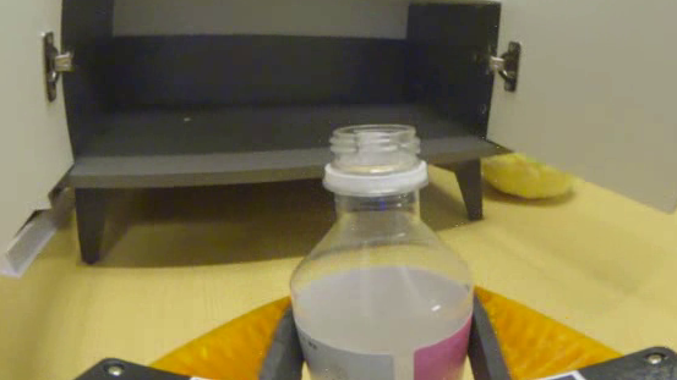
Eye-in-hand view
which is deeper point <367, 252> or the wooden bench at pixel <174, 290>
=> the wooden bench at pixel <174, 290>
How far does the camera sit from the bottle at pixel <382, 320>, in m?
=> 0.104 metres
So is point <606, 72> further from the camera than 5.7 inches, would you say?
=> yes
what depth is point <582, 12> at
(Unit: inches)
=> 11.4 inches
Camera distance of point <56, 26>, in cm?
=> 25.1 centimetres
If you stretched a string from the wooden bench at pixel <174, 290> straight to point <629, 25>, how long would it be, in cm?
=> 51.4 centimetres
